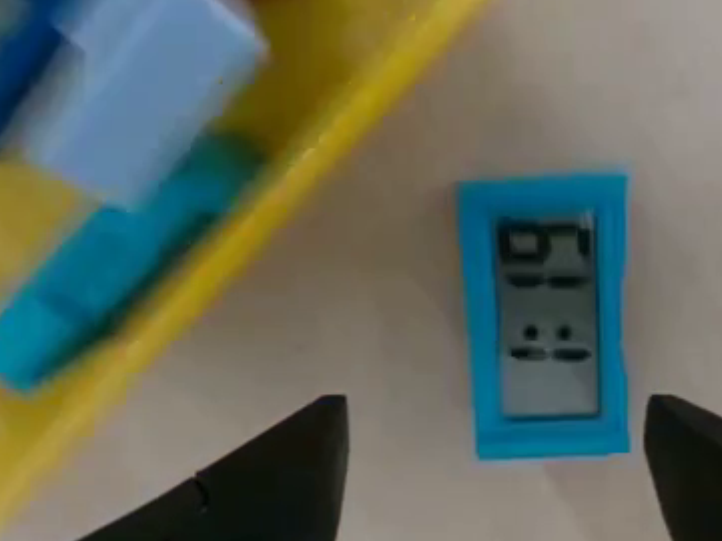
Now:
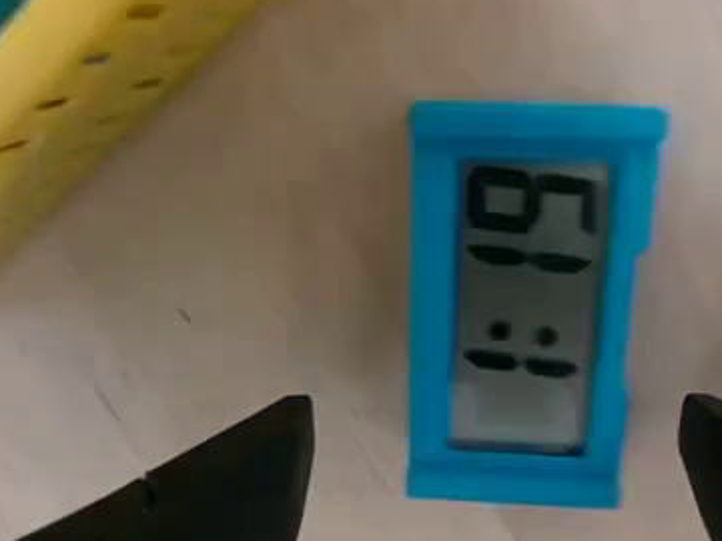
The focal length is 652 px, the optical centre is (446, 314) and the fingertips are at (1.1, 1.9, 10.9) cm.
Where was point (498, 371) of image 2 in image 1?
[534, 362]
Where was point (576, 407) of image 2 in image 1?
[591, 381]
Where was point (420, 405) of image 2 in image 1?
[480, 393]
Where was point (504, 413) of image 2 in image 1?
[541, 392]
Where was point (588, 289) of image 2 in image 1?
[589, 296]
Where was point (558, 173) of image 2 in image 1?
[557, 222]
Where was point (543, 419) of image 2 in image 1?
[569, 392]
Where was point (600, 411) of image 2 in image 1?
[607, 383]
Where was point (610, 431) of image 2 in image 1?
[616, 397]
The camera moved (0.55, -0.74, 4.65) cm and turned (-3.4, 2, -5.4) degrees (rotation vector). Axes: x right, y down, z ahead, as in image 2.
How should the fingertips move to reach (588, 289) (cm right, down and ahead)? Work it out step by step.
Match in image 1: (589, 296)
Lens distortion: small
Corrected for the turn = (589, 296) rotated by (3.4, -2, 5.4) degrees = (569, 270)
Parallax in x = 569 - 588 = -19 px
Pixels from centre = 569 - 446 = 123 px
Depth = (focal length × move right - pixels from centre × move ahead) / parallax = (652 × 0.55 - 123 × 4.65) / (-19) = (358.6 - 571.95) / (-19) = -213.35 / (-19) = 11.2 cm
Right of the camera = (x - centre x) × depth / focal length = (588 - 446) × 11.2 / 652 = 2.4 cm
Down from the camera = (y - centre y) × depth / focal length = (289 - 314) × 11.2 / 652 = -0.4 cm
Offset = (right, down, depth) - fingertips = (2.4, -0.4, 11.2) - (1.1, 1.9, 10.9) = (1.3, -2.3, 0.3) cm
Between the fingers? no
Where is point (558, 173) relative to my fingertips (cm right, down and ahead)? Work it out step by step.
Match in image 1: (557, 222)
Lens distortion: small, but the parallax is too slight for a reliable depth
Depth ≈ 9.9 cm
Right of the camera = (x - centre x) × depth / focal length = (558 - 446) × 9.9 / 652 = 1.7 cm
Down from the camera = (y - centre y) × depth / focal length = (173 - 314) × 9.9 / 652 = -2.1 cm
Offset = (right, down, depth) - fingertips = (1.7, -2.1, 9.9) - (1.1, 1.9, 10.9) = (0.6, -4.0, -1.0) cm
Between the fingers? no
